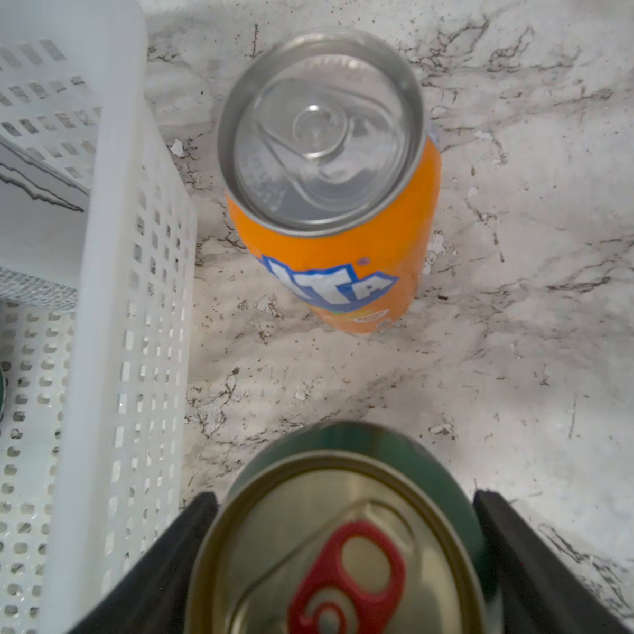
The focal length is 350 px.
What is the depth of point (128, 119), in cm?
11.3
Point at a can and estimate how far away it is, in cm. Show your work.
Location: (344, 542)
Edge pixels: (210, 527), (479, 527)
Size in the image = 479 − 210 = 269 px
Real size ≈ 5.3 cm
Depth = focal length × real size / size in the image = 350 × 5.3 / 269 = 6.9 cm
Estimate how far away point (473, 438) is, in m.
0.18
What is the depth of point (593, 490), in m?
0.16
